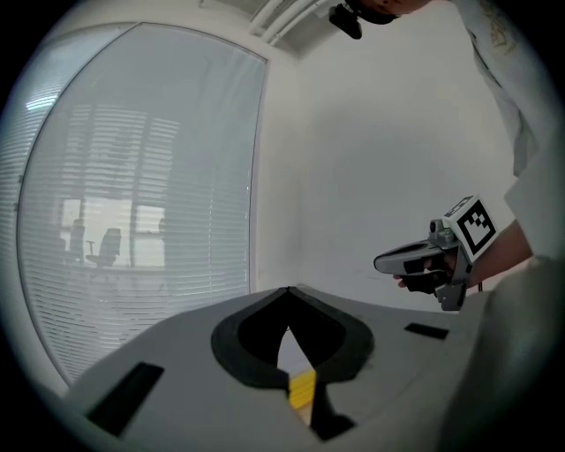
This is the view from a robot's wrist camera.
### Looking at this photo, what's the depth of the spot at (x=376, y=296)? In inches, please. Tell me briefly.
Looking through the camera, the spot at (x=376, y=296) is about 15.6 inches away.

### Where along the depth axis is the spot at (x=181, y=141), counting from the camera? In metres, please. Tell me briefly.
The range from the camera to the spot at (x=181, y=141) is 0.371 metres.

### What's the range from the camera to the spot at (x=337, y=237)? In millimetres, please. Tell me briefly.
From the viewpoint of this photo, the spot at (x=337, y=237) is 554 millimetres away.

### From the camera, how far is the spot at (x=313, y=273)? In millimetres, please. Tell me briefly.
The camera is separated from the spot at (x=313, y=273) by 638 millimetres.

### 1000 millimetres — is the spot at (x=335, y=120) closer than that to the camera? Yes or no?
Yes

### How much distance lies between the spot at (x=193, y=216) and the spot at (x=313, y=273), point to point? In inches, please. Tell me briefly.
Measured point to point, the spot at (x=193, y=216) and the spot at (x=313, y=273) are 23.0 inches apart.

